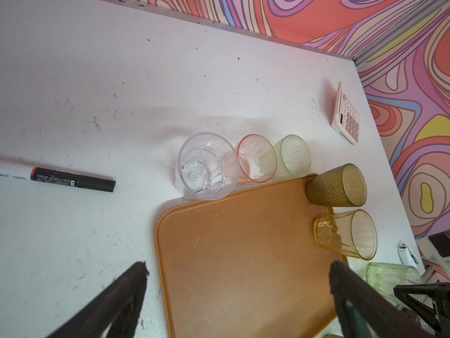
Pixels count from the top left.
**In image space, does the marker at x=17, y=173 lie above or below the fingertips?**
Above

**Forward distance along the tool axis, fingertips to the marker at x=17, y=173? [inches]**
5 in

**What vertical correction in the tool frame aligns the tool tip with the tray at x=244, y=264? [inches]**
Down: 8 in

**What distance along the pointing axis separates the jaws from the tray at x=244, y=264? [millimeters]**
156 mm

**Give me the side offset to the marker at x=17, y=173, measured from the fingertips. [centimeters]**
Left: 24 cm

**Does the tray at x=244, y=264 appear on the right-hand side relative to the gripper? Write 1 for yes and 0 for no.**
1

